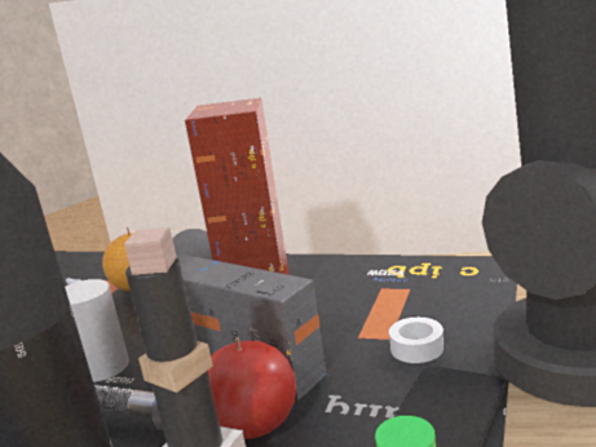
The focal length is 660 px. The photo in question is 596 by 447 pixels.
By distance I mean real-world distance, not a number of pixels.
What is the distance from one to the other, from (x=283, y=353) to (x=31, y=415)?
0.205 m

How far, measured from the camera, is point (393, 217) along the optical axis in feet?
3.472

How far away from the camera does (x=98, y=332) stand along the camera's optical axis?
2.031ft

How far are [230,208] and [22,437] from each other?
316mm

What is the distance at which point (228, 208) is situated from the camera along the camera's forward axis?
2.194 feet

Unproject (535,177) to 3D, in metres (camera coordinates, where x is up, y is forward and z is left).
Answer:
(0.032, 0.463, -0.168)

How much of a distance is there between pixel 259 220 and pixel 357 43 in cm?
41.5

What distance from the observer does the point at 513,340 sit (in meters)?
0.534

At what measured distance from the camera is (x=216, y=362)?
506 mm

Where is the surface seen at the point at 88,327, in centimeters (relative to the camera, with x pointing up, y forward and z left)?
(-9.5, 61.4, 19.1)

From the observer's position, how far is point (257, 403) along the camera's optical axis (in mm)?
486

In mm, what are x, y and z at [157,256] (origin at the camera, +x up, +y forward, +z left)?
(-19, 387, 81)

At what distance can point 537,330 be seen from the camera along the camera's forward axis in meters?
0.529

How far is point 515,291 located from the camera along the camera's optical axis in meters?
0.684

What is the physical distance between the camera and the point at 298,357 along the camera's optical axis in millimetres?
550
